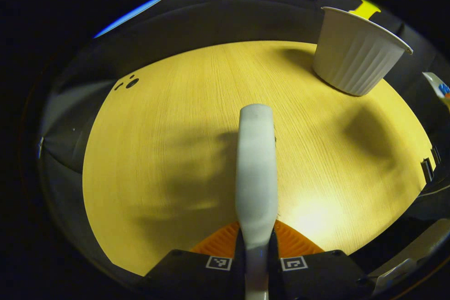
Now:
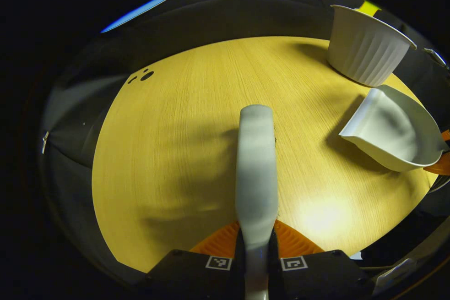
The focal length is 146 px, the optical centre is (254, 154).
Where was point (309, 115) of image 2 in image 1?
[287, 128]
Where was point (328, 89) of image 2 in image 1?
[310, 99]
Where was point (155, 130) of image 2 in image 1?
[138, 141]
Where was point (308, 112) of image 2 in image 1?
[286, 125]
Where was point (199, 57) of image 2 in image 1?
[183, 63]
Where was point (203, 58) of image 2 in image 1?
[187, 64]
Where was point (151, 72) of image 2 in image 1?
[137, 78]
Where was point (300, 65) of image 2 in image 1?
[284, 73]
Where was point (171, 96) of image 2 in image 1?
[153, 106]
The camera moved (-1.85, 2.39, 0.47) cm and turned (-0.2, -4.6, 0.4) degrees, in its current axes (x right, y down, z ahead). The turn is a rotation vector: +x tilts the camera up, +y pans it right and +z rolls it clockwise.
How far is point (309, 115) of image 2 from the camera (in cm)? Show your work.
Same point in image 1: (287, 128)
Lens distortion: too large to triangulate
Depth: about 22.2 cm
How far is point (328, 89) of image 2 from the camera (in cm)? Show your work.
Same point in image 1: (310, 99)
Lens distortion: too large to triangulate
Depth: about 24.6 cm
